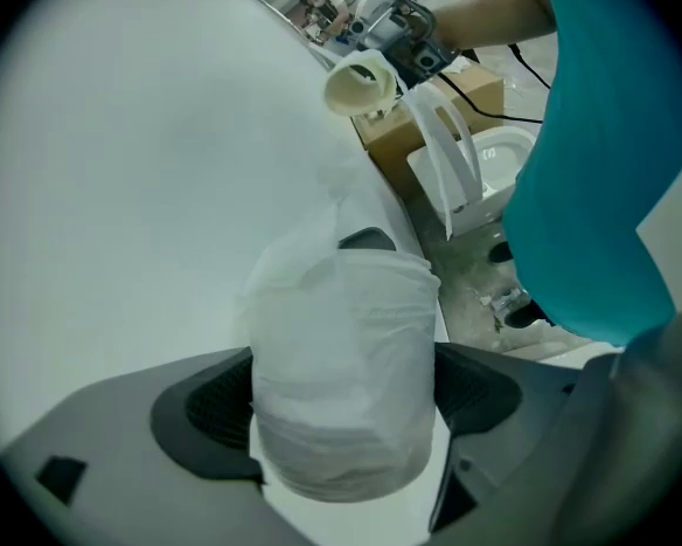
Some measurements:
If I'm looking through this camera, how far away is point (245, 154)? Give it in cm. About 16.1 cm.
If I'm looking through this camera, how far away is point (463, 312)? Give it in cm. About 83.5 cm.
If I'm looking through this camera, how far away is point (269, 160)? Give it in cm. About 19.0 cm.
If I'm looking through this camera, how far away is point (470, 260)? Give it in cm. About 83.7 cm.
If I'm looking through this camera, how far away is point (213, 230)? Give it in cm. About 11.6 cm.
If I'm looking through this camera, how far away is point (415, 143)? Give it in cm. About 67.7 cm.
